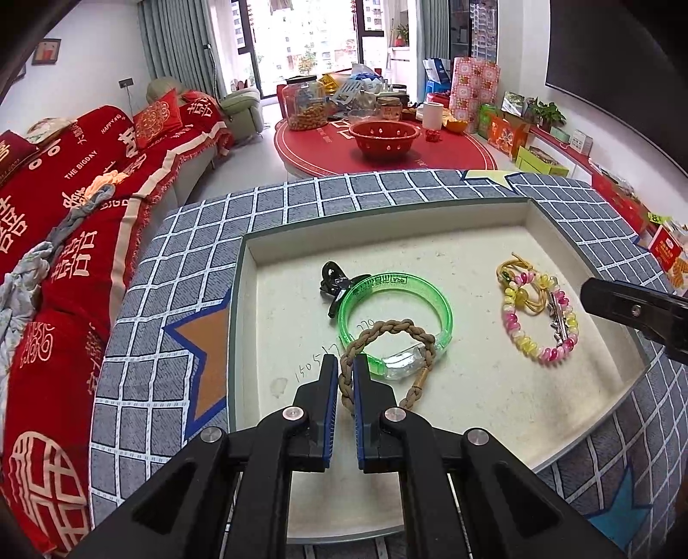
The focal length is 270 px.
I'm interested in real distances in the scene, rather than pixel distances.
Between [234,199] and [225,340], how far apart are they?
0.21 metres

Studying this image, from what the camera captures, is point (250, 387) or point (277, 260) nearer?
point (250, 387)

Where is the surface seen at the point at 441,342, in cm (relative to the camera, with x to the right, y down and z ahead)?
(5.9, 3.0, 15.6)

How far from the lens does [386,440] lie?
0.07 m

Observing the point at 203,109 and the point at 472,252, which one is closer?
the point at 472,252

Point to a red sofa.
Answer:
(61,212)

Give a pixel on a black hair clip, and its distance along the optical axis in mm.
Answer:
[331,280], 184 mm

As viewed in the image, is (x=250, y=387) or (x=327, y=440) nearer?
(x=327, y=440)

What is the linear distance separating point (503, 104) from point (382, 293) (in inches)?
108.05

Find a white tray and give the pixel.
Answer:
(387, 254)

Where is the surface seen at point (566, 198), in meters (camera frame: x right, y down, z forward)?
(0.343, -0.150, 0.290)

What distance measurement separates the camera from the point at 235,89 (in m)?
2.83

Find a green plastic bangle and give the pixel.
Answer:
(396, 284)

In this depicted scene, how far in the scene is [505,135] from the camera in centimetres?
158.8

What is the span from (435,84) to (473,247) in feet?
9.97

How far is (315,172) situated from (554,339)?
0.60m

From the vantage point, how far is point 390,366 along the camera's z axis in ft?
0.49

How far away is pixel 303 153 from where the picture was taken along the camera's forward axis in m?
0.69

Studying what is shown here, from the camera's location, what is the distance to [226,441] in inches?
2.49

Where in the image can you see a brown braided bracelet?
(387, 327)

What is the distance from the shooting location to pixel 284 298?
0.662ft

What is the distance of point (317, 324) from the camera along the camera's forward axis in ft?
0.61
